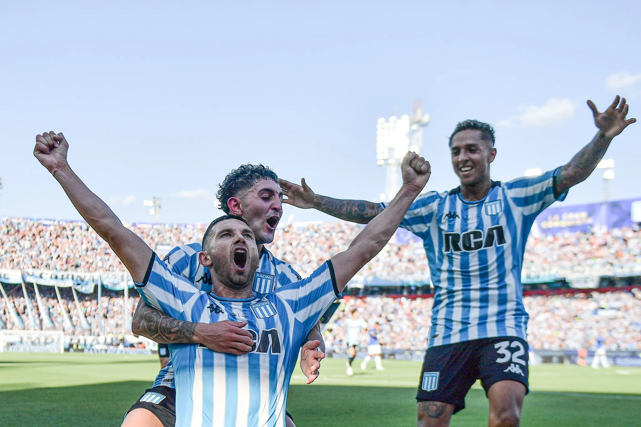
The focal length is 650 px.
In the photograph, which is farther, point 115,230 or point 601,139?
point 601,139

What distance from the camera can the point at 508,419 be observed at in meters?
4.13

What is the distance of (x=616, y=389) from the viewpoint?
49.8 ft

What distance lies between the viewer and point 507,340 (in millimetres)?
4539

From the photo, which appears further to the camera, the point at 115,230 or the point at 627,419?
the point at 627,419

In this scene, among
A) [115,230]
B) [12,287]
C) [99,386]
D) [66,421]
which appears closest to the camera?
[115,230]

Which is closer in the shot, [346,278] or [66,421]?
[346,278]

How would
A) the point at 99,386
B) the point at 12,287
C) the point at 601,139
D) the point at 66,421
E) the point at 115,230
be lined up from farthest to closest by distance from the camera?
the point at 12,287 > the point at 99,386 > the point at 66,421 > the point at 601,139 > the point at 115,230

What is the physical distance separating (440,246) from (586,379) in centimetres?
1613

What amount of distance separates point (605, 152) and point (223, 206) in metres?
2.70

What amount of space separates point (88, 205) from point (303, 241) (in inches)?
1731

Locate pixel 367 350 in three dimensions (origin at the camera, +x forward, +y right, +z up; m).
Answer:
(33.25, 2.41, -7.04)

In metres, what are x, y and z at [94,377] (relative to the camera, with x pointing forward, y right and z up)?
(17.33, -6.07, -4.39)

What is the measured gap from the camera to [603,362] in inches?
1033

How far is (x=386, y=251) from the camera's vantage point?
42531mm

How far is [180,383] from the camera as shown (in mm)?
3137

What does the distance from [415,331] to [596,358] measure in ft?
39.6

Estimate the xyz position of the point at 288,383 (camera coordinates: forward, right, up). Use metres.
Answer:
(3.29, -0.16, -0.86)

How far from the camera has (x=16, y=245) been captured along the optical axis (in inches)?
1805

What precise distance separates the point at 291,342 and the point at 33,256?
47167 millimetres

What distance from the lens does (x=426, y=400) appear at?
463 centimetres

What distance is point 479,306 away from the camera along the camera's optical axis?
15.5ft

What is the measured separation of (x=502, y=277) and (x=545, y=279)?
3019 centimetres
